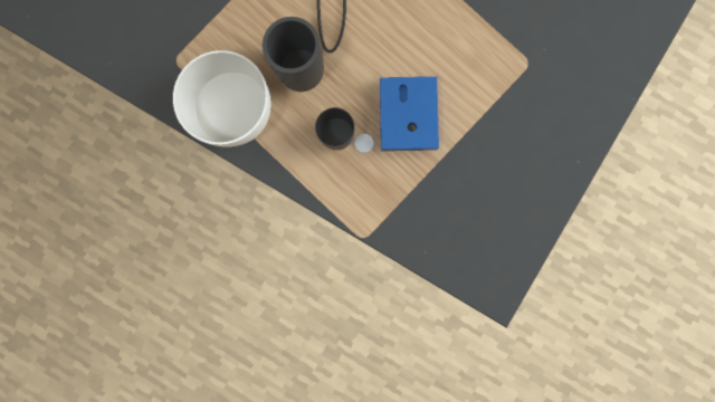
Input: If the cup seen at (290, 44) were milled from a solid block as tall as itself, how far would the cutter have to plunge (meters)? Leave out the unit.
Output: 0.088
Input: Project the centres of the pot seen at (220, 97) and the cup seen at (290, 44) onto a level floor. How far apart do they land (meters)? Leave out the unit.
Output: 0.104
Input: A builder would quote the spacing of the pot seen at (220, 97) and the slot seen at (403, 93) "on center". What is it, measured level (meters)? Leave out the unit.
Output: 0.224
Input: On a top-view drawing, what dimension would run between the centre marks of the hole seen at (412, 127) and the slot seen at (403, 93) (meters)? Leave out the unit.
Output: 0.045
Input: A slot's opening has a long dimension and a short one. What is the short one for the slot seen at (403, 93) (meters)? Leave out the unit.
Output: 0.010
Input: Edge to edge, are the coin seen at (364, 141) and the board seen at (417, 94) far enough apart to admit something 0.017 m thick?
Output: Nope.
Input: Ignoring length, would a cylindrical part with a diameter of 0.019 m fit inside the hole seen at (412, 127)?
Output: Nope.
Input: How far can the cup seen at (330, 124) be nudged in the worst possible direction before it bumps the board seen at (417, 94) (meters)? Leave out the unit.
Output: 0.034
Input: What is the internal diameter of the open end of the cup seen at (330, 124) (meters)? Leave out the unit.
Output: 0.047
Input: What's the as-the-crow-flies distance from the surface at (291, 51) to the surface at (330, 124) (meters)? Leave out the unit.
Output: 0.109
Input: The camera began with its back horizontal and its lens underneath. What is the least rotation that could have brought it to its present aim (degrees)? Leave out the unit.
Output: 4
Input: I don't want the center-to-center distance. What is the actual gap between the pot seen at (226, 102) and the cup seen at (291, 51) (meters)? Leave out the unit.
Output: 0.014
